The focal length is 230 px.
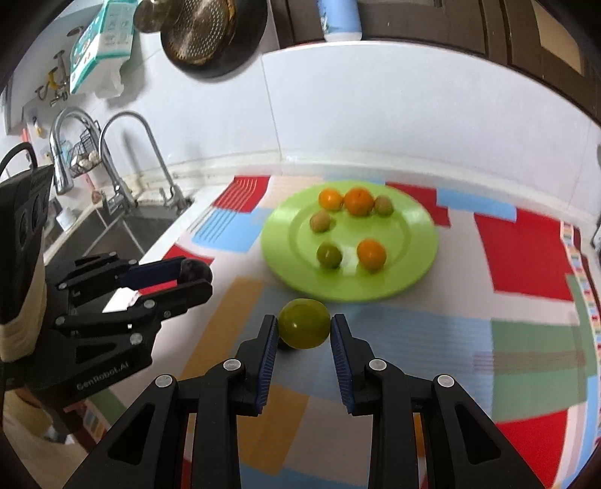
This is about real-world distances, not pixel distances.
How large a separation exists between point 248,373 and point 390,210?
0.276 metres

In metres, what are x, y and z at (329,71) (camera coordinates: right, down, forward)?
(0.037, -0.271, 0.254)

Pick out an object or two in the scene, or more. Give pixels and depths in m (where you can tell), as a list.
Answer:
- strainer [203, 29]
- sink [124, 229]: 0.544 m
- patchwork mat [526, 263]
- green plum [304, 327]: 0.114 m

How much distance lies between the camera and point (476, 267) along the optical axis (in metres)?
0.225

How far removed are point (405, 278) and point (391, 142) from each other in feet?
0.734

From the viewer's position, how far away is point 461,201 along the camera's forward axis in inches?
11.65

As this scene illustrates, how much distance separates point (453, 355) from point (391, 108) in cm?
32.2

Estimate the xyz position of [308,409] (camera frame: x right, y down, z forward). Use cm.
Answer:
(0.4, 12.1, 15.8)

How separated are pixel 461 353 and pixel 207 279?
0.223 metres

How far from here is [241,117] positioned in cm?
35.3

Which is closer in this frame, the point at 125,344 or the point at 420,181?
the point at 125,344

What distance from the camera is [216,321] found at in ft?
0.753

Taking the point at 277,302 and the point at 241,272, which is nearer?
the point at 277,302

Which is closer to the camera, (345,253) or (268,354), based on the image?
(268,354)

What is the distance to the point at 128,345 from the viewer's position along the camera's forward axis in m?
0.074

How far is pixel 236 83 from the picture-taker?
30.2 centimetres

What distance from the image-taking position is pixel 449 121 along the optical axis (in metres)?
0.244

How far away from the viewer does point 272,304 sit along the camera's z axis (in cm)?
23.6
